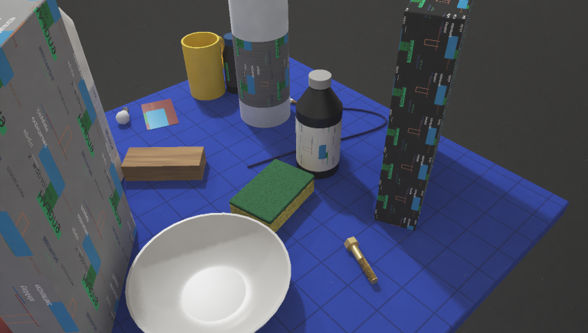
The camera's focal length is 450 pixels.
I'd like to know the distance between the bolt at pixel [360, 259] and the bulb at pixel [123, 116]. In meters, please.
0.476
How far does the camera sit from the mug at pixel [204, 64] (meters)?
0.790
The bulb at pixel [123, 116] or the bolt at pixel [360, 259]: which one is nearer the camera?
bolt
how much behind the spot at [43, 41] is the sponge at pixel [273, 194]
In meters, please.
0.227
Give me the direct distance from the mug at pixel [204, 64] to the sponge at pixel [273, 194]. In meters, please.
0.315
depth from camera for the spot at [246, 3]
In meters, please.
0.631
